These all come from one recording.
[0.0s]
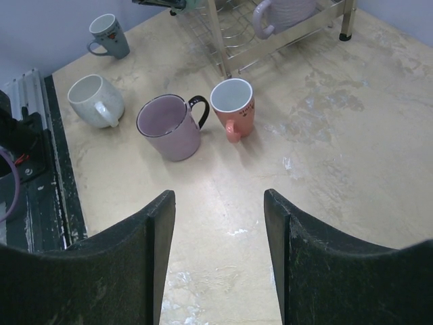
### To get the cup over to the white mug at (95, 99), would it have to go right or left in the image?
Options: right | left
left

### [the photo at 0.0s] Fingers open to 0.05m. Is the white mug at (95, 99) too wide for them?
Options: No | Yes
Yes

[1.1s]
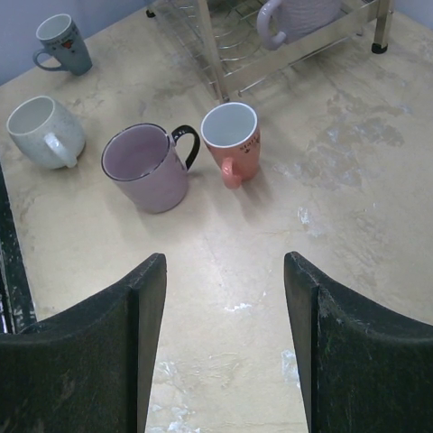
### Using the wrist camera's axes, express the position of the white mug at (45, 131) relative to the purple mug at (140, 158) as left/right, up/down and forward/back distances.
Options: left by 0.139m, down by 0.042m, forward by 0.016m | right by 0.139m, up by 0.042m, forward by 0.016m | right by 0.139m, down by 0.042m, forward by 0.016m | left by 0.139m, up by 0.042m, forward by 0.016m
left by 0.139m, up by 0.042m, forward by 0.016m

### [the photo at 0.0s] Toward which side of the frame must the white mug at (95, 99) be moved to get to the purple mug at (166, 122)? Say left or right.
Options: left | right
right

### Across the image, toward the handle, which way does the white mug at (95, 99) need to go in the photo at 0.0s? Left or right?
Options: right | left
right

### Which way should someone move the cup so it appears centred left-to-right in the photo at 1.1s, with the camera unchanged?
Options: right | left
right

